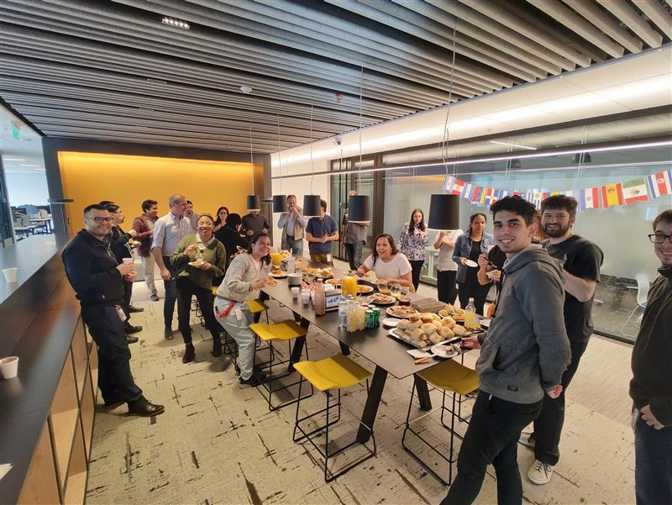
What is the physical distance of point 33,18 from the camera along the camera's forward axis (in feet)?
6.81

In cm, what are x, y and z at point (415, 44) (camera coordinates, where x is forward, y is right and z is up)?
(250, 64, 168)

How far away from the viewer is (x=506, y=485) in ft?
5.54

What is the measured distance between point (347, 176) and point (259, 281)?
655 cm

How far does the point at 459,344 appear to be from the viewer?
2154 millimetres

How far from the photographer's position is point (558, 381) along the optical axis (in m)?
1.48

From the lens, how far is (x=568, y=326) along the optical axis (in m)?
2.05

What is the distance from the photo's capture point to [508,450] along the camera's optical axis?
1.65 meters

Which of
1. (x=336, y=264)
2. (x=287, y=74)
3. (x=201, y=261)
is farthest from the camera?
(x=336, y=264)

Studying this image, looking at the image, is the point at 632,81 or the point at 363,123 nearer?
the point at 632,81

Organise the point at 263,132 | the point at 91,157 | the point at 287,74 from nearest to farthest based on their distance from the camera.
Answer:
the point at 287,74, the point at 263,132, the point at 91,157

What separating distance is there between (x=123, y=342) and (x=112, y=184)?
571 cm

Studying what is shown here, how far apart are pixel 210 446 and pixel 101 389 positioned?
129 centimetres

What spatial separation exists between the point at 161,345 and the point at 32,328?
187cm

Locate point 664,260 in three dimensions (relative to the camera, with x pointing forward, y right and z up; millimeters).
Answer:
(1545, 1644, -42)

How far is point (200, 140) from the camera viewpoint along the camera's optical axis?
6.29 m

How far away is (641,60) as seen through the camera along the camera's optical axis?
260 centimetres

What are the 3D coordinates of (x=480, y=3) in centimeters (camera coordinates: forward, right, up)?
(196, 91, 157)

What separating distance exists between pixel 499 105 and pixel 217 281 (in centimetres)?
455

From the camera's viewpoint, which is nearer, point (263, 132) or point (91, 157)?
point (263, 132)

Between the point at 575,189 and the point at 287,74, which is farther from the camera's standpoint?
the point at 575,189

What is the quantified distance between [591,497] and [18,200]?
8.91 metres

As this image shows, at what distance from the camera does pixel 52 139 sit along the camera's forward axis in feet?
19.1
